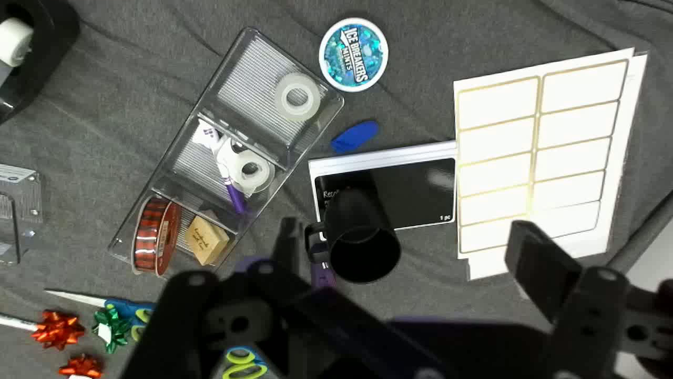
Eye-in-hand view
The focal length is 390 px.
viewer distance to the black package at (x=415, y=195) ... 537 mm
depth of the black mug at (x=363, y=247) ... 501 mm
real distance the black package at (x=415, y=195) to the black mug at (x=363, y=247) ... 107 mm
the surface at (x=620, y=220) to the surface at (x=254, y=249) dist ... 557 mm
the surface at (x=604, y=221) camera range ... 588 mm
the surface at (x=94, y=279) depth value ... 571 mm
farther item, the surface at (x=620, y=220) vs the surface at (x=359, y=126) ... The surface at (x=620, y=220)
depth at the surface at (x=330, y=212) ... 486 mm
